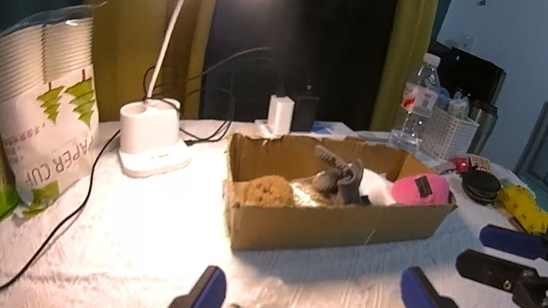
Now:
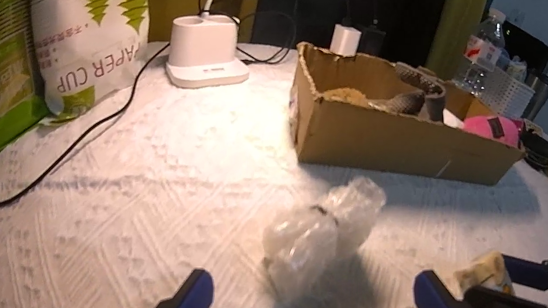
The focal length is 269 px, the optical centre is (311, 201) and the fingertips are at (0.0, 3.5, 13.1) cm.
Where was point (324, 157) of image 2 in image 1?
[254, 245]
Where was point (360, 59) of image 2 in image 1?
[287, 139]
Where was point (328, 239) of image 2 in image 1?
out of view
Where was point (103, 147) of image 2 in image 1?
[71, 243]
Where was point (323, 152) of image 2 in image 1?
[251, 242]
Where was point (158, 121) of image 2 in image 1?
[114, 217]
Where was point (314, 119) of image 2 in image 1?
[236, 219]
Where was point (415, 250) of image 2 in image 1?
out of view
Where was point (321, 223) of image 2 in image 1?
out of view
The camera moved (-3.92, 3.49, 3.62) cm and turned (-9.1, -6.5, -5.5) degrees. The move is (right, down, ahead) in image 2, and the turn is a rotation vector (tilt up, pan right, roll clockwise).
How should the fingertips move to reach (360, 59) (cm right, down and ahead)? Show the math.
Same point in image 1: (287, 139)
Lens distortion: too large to triangulate
Estimated depth ≈ 26.9 cm
Right of the camera ≈ 5.5 cm
Down from the camera ≈ -16.0 cm
Offset = (right, down, depth) - fingertips = (5.5, -16.0, 26.9) - (0.0, 3.5, 13.1) = (5.5, -19.5, 13.8) cm
Is that point where the fingertips would close? no
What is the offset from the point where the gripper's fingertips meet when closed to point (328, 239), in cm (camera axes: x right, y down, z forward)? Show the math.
Same point in image 1: out of view, so can't triangulate
Estimated depth ≈ 12.9 cm
Right of the camera = (x - centre x) * depth / focal length = (328 - 311) * 12.9 / 269 = 0.8 cm
Down from the camera = (y - centre y) * depth / focal length = (239 - 201) * 12.9 / 269 = 1.8 cm
Offset = (right, down, depth) - fingertips = (0.8, 1.8, 12.9) - (0.0, 3.5, 13.1) = (0.8, -1.7, -0.2) cm
Is that point where the fingertips would close? maybe
